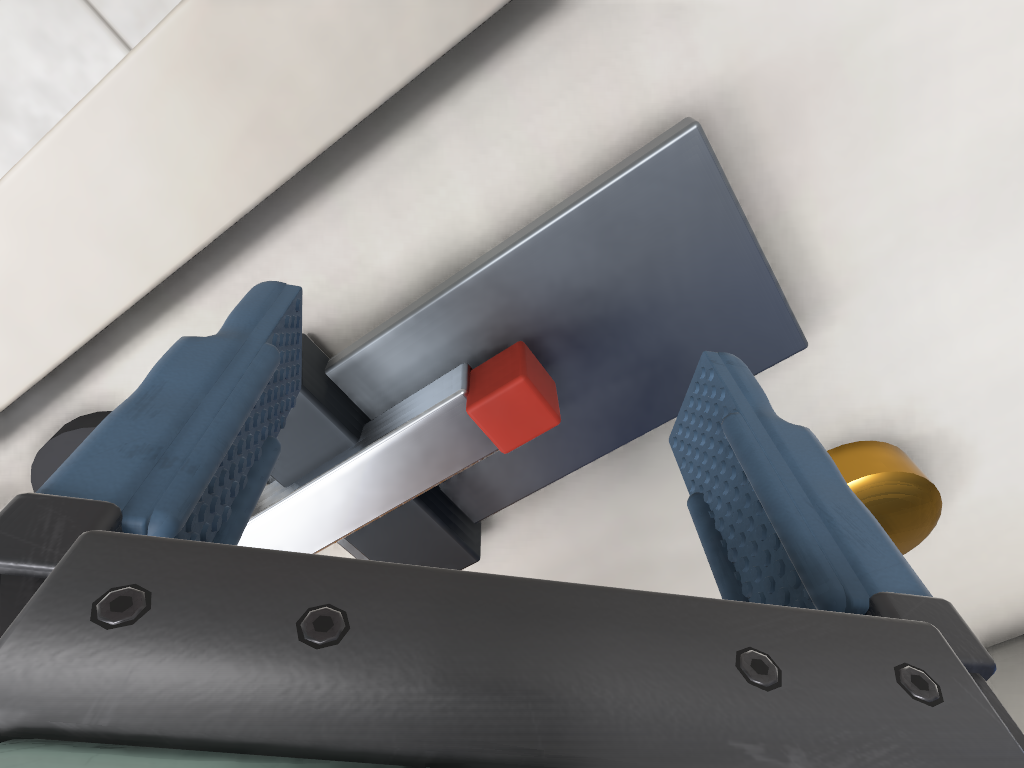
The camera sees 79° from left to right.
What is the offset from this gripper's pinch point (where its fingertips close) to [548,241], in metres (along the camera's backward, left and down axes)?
(-0.063, -0.016, -0.046)

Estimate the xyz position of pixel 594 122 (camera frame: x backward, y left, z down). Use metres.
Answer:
(-0.212, -0.028, -0.089)

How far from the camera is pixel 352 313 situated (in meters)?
0.248

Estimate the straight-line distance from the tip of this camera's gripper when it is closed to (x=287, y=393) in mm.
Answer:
50

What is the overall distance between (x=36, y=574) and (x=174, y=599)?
0.023 metres

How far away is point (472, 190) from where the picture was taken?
0.223m

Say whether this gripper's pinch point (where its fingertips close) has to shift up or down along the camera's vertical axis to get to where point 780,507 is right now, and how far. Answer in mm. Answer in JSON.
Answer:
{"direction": "down", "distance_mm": 25}

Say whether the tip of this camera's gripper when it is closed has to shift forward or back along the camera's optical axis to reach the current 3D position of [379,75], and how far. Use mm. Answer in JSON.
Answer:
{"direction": "forward", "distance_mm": 23}

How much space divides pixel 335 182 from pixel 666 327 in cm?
13.1

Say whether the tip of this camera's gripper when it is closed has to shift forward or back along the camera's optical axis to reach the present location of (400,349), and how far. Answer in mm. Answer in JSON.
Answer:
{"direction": "forward", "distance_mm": 84}

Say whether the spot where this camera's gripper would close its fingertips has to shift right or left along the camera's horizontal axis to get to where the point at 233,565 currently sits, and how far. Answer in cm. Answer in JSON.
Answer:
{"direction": "left", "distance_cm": 2.5}

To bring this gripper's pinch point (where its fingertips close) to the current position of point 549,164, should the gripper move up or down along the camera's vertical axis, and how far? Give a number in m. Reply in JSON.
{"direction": "up", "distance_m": 0.073}

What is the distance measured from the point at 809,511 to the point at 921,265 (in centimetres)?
18.9

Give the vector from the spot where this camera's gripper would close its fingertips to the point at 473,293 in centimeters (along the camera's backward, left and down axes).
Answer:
(-7.3, 1.1, -2.9)

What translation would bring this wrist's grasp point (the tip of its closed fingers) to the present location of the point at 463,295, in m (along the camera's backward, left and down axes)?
(-0.073, 0.015, -0.028)

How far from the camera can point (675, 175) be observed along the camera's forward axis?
0.675ft

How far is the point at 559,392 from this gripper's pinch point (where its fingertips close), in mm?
98

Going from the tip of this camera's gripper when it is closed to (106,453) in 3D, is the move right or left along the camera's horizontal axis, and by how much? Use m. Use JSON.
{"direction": "left", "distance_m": 0.052}

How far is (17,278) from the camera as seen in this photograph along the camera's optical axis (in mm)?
205

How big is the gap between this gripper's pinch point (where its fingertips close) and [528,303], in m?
0.080
